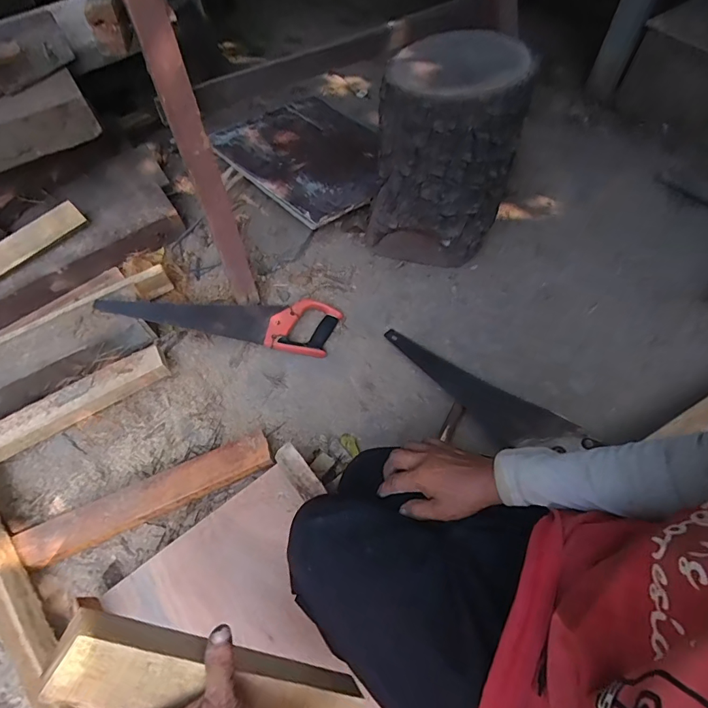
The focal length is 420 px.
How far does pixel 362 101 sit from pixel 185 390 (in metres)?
1.115

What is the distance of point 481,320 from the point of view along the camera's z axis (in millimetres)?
924

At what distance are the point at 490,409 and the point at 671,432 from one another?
1.023 feet

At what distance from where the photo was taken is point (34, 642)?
1.999 feet

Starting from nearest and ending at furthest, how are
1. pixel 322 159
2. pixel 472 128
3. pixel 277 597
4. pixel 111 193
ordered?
pixel 277 597 < pixel 472 128 < pixel 111 193 < pixel 322 159

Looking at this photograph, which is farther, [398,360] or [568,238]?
[568,238]

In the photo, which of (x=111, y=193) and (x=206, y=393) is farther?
(x=111, y=193)

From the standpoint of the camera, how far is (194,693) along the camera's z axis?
39.1 centimetres

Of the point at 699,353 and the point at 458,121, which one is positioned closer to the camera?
the point at 458,121

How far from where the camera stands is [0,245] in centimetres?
88.8

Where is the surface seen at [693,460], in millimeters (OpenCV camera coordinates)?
(319, 100, 396)

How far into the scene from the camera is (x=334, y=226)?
1.063 meters

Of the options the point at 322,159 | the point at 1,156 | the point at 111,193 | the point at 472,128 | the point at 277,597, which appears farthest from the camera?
the point at 322,159

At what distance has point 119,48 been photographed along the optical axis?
0.613 m

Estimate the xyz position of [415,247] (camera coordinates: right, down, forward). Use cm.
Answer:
(13.7, -24.0, 94.6)

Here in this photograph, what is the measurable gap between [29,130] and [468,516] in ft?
3.195

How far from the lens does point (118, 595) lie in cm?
65.8

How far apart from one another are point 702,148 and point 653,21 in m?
0.337

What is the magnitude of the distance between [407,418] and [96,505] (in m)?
0.577

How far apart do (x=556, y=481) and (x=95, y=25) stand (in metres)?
0.837

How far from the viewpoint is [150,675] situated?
1.213 feet

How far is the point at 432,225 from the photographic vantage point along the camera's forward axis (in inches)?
34.15

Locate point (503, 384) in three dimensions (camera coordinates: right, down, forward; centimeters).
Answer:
(28.8, 5.8, 81.1)
